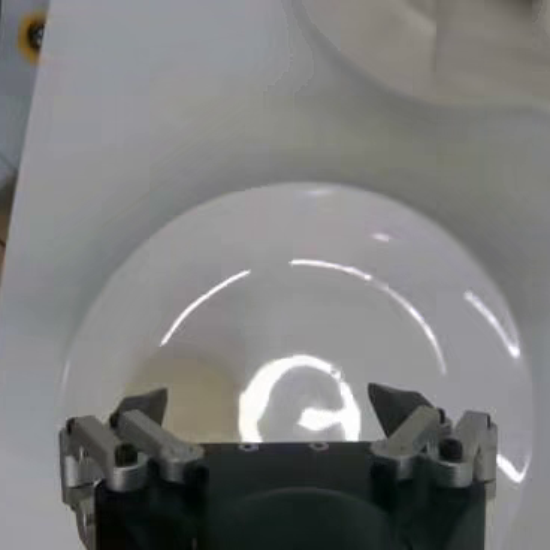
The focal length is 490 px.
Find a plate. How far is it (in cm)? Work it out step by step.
Location: (302, 293)
Endpoints: (116, 272), (531, 400)
Size in the image = √((531 − 116)² + (400 − 272)²) = 434 px
Actual size ≈ 28.6 cm
Depth = focal length × actual size / size in the image = 490 × 28.6 / 434 = 32.3 cm
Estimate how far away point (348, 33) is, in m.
0.321
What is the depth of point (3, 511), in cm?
32.9
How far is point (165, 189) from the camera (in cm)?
32.6
